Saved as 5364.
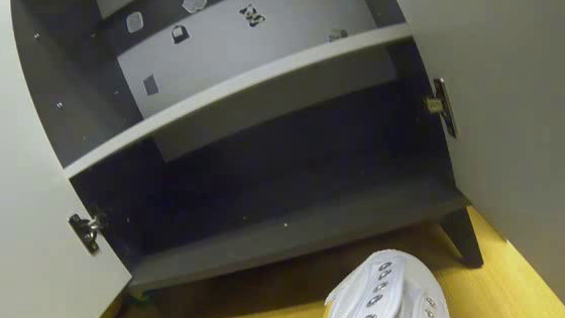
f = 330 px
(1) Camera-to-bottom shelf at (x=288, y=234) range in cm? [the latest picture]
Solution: The depth is 38.0 centimetres.
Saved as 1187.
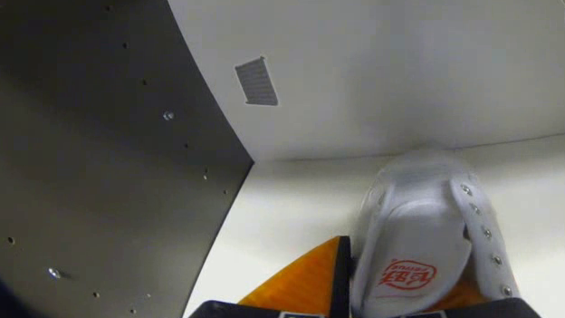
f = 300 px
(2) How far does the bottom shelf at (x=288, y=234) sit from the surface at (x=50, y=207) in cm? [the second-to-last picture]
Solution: About 31.0 centimetres apart.
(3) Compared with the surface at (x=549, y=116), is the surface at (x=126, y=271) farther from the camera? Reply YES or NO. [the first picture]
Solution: YES.
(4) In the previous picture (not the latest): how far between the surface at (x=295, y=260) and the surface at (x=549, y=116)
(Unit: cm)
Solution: About 48.7 centimetres apart.
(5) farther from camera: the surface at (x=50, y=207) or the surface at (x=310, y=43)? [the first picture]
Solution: Looks like the surface at (x=310, y=43).
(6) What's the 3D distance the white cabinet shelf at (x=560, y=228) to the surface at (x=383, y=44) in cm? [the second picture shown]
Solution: Around 20.3 centimetres.
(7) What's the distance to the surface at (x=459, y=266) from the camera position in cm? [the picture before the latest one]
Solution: Its depth is about 36.1 centimetres.
